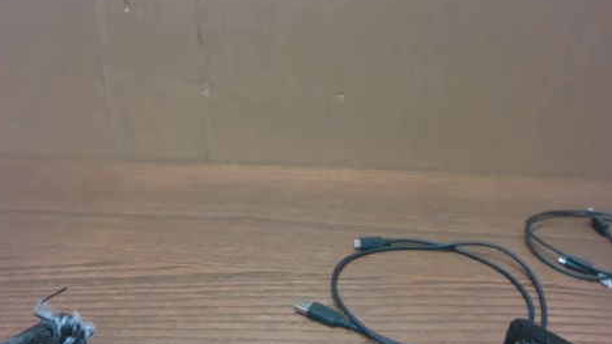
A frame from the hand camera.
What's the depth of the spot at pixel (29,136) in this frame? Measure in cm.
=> 64.8
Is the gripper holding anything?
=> No, the gripper doesn't appear to be holding anything.
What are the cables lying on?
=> The cables are lying on a wooden surface.
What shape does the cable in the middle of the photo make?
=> An open, curved loop
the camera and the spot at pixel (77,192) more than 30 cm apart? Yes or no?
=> Yes
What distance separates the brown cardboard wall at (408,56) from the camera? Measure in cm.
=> 57.7
